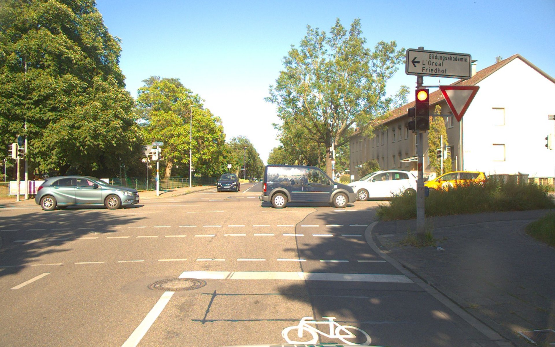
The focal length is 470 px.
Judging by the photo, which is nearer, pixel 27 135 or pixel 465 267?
pixel 465 267

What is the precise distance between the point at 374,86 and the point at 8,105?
92.9 ft

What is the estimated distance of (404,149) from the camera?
49.6m

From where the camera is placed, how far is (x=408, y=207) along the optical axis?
14320mm

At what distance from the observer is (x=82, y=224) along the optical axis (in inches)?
562

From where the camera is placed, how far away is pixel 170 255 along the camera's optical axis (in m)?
8.49

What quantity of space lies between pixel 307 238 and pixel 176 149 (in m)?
46.2

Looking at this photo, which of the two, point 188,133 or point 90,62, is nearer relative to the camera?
point 90,62

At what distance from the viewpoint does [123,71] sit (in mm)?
41767

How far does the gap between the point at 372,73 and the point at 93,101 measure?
20.8 m

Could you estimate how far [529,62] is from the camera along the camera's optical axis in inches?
1474

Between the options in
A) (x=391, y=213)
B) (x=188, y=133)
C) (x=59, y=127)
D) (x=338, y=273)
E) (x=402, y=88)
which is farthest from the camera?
(x=188, y=133)

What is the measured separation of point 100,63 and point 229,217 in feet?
75.8

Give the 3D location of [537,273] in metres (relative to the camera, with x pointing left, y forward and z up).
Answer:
(-3.64, 6.67, -1.41)

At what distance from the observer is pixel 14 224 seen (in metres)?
15.0

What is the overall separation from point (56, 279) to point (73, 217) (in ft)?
35.3

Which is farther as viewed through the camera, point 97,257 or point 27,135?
point 27,135

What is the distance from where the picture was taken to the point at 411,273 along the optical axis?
7304 mm

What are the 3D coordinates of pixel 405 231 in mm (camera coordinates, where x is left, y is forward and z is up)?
(-3034, 11497, -1421)

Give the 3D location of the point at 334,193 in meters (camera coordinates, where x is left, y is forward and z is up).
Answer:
(-2.27, 20.24, -0.92)

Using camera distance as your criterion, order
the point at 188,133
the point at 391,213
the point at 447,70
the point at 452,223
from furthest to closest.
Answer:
the point at 188,133, the point at 391,213, the point at 452,223, the point at 447,70

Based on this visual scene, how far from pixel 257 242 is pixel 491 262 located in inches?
187

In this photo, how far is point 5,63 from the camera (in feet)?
94.1
